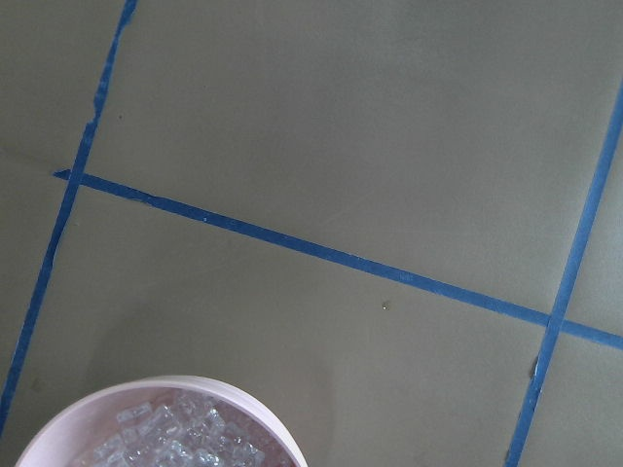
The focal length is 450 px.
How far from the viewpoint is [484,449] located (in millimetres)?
353

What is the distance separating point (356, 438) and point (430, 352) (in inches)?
3.54

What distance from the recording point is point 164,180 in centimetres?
36.6

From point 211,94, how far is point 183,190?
3.18 inches

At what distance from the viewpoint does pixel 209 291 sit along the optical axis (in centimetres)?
36.4

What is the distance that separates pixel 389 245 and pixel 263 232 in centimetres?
10.2

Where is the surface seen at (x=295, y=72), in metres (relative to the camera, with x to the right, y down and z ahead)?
(-0.014, -0.129, 0.363)

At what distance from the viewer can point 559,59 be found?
35.5cm

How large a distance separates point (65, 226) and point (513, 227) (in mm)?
361

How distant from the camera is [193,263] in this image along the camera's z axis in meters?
0.365

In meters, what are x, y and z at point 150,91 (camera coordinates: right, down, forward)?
(-0.133, -0.115, 0.368)

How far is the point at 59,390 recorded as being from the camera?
36.7 centimetres

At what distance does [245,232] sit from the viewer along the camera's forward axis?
1.192ft

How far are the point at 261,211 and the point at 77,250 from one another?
15.5cm

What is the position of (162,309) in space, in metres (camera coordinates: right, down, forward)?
(-0.122, 0.063, 0.365)

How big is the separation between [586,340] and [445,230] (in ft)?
0.457

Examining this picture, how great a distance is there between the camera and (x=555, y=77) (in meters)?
0.355

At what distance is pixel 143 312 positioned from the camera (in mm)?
366
